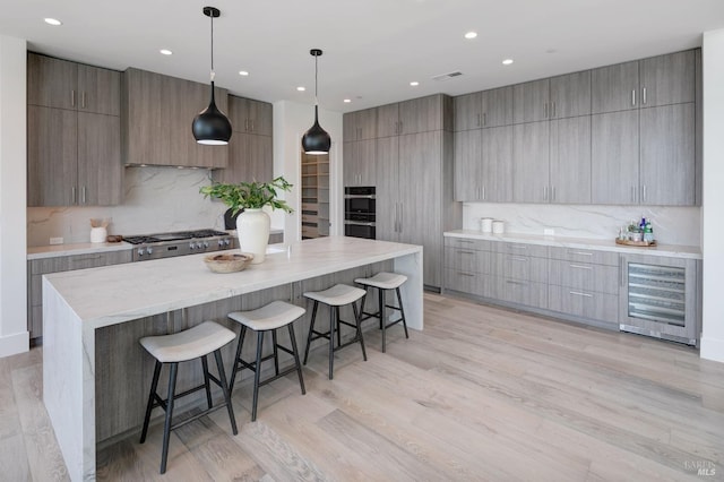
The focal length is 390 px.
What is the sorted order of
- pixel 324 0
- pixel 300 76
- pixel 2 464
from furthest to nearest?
pixel 300 76
pixel 324 0
pixel 2 464

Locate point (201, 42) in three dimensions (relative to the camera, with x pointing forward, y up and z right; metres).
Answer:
(3.46, 1.75, -1.41)

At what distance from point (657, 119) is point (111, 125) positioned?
18.5 ft

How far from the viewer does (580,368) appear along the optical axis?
319 centimetres

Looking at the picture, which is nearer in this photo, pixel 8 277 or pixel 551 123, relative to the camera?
pixel 8 277

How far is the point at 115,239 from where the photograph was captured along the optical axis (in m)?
4.36

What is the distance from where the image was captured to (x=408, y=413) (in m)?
2.53

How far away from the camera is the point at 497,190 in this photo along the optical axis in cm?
510

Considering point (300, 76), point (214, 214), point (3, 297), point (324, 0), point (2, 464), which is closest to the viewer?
point (2, 464)

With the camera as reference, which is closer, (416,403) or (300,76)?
(416,403)

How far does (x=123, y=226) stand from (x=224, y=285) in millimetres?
3132

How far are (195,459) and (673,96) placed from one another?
16.2 ft

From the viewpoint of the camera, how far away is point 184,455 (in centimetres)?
212

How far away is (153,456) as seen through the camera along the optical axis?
2115mm

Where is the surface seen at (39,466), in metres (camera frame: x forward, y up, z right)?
(2.02, -1.16, -1.67)

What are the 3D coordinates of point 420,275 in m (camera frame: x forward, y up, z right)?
(4.02, -0.35, 0.60)

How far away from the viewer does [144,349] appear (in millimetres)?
2293

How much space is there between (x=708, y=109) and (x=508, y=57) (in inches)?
67.9

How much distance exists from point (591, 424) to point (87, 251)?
175 inches

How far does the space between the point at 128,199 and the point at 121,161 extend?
20.8 inches

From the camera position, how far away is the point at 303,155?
24.1 feet

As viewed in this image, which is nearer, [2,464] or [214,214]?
[2,464]

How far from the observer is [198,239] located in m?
4.59
